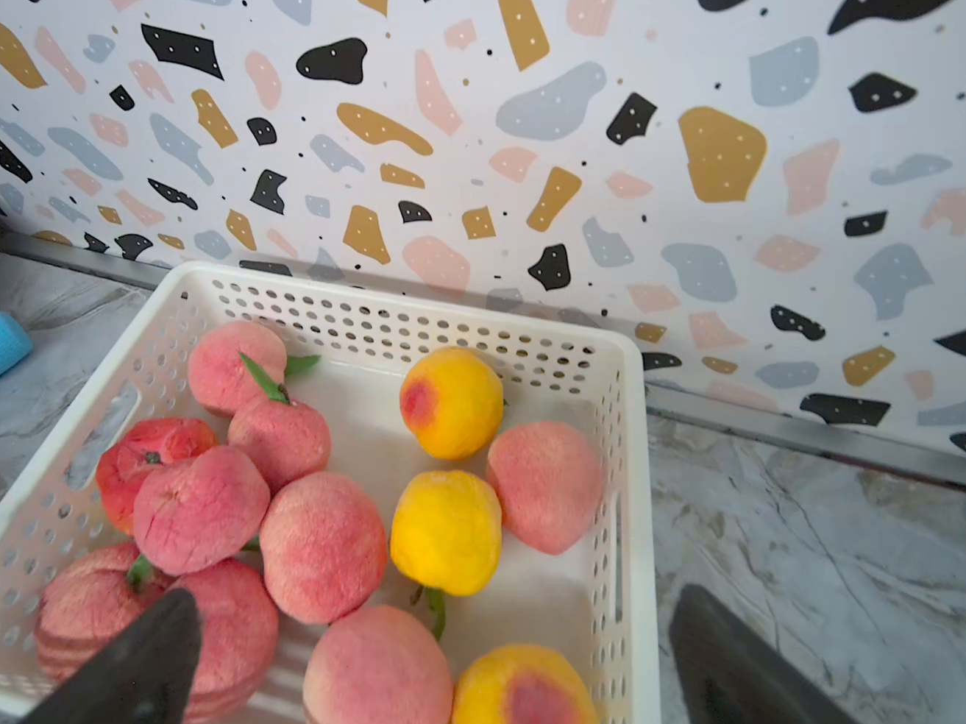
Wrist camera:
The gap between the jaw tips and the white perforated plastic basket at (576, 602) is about 25.0 centimetres.
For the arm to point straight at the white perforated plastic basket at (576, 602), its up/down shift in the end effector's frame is 18.8 centimetres down.
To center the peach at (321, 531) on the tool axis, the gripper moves 6.2 centimetres left and 11.6 centimetres down.
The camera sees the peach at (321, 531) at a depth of 26.0 centimetres.
